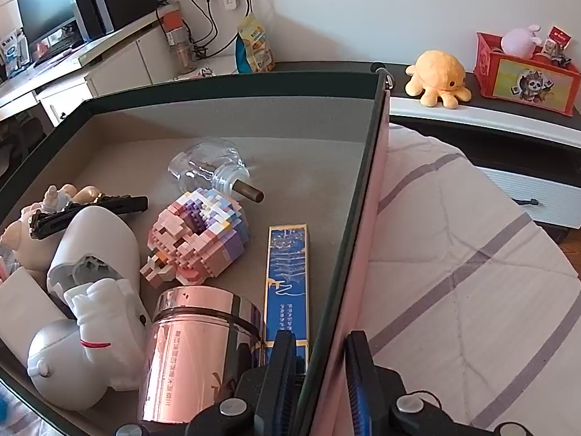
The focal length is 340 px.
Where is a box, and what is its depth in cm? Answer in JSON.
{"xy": [286, 306], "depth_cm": 14.6}
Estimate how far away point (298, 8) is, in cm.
96.7
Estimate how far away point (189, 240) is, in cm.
16.4
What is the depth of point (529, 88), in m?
0.81
